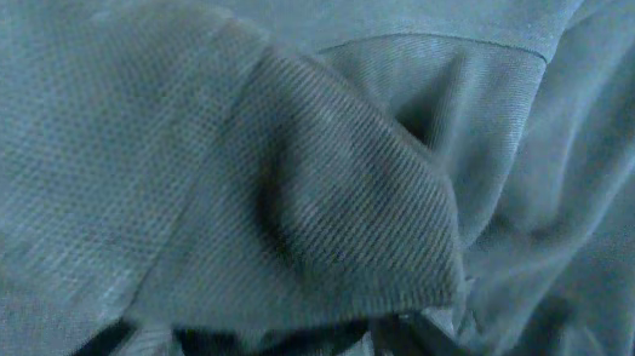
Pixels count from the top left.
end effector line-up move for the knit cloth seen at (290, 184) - 0.4 centimetres to the right / 3.0 centimetres up
